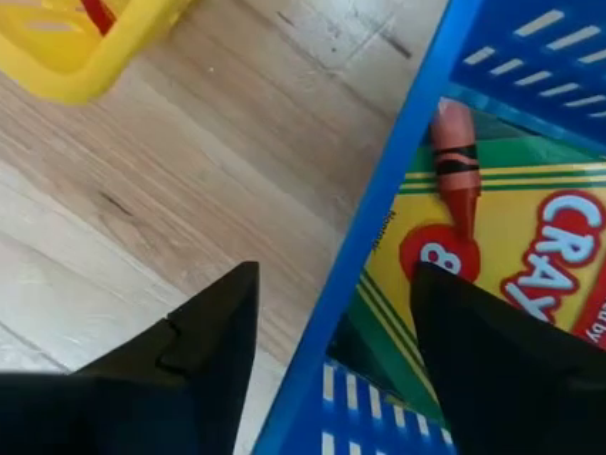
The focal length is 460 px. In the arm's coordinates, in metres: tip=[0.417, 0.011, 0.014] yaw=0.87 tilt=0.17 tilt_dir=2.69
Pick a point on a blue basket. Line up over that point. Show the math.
Blue basket: at (583, 49)
Where the gripper would land: (332, 247)
Offset right in the image ≈ 0.043 m
Offset up in the image ≈ 0.051 m
Image right, in the arm's axes = (cos(yaw), sin(yaw)) = (cos(0.87), sin(0.87)) = (0.645, 0.764)
Image up, in the arm's axes = (-sin(yaw), cos(yaw)) = (-0.764, 0.645)
Move = offset right * image right + offset up * image up = 0.043 * (0.645, 0.764) + 0.051 * (-0.764, 0.645) = (-0.011, 0.066) m
Goal = tip + move = (0.417, 0.011) + (-0.011, 0.066) = (0.406, 0.077) m
Distance to move = sqrt((-0.011)^2 + 0.066^2) = 0.067 m
Already lined up (within 0.02 m)? 0.067 >= 0.02, so no
